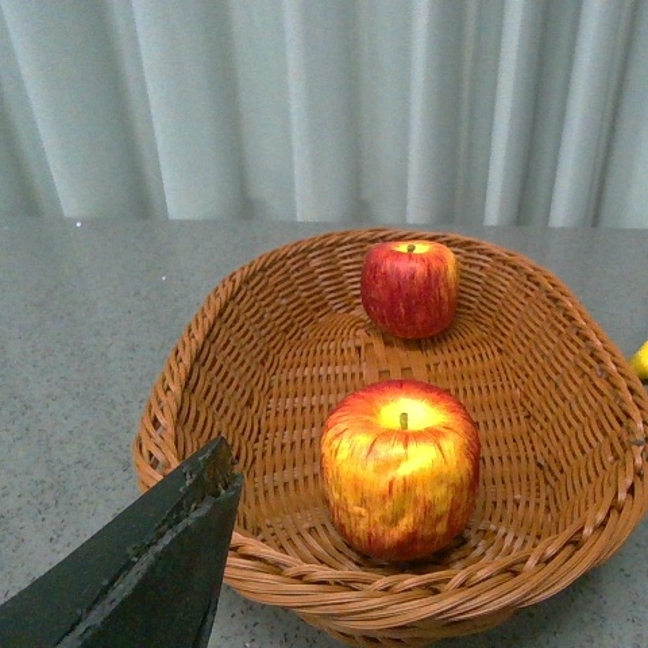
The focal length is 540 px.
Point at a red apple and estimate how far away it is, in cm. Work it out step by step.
Position in the image: (409, 277)
Edges: (409, 240), (409, 338)
Apparent size = 338 − 240 = 98 px
Actual size ≈ 6.8 cm
Distance from the camera = focal length × actual size ÷ apparent size = 540 × 6.8 ÷ 98 = 37.5 cm
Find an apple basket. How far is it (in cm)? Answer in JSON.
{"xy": [281, 340], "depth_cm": 39.1}
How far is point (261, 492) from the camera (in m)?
0.272
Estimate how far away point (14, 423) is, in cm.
33.7
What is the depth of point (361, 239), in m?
0.447
